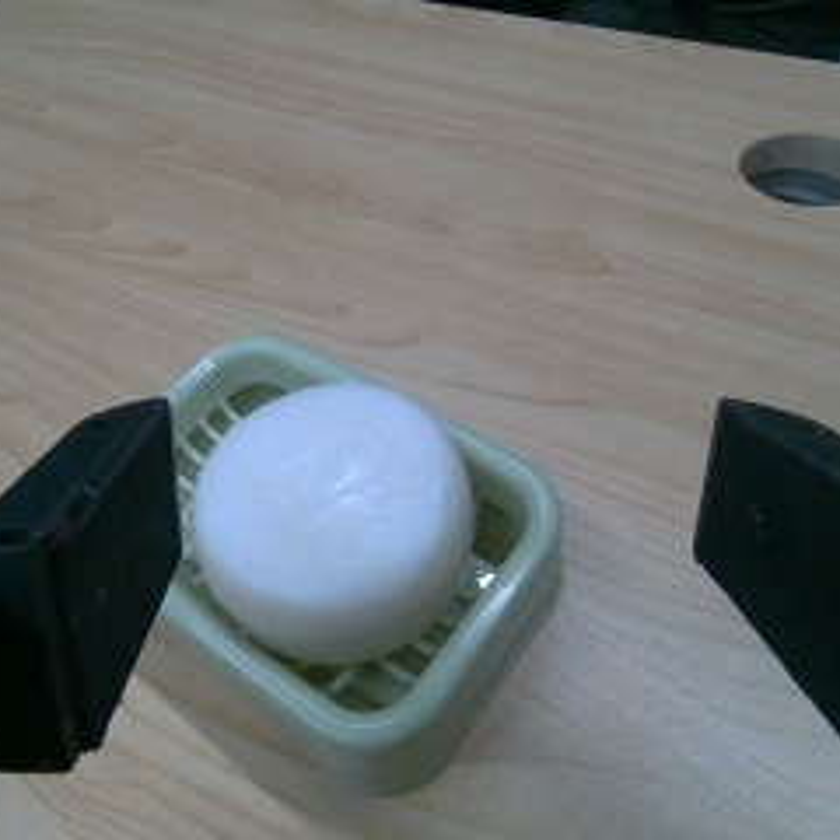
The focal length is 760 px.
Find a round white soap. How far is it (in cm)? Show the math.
Position in the image: (334, 519)
Edge pixels: (236, 621), (436, 420)
Apparent size = √((436 - 236)² + (621 - 420)²) = 284 px
Actual size ≈ 6.5 cm
Depth = focal length × actual size / apparent size = 760 × 6.5 / 284 = 17.4 cm
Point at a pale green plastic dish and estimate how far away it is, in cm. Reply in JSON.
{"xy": [509, 593], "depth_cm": 17.2}
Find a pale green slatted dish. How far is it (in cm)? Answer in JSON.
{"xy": [491, 645], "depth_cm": 17.0}
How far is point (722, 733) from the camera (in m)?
0.18
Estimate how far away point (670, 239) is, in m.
0.29
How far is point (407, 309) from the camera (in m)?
0.28
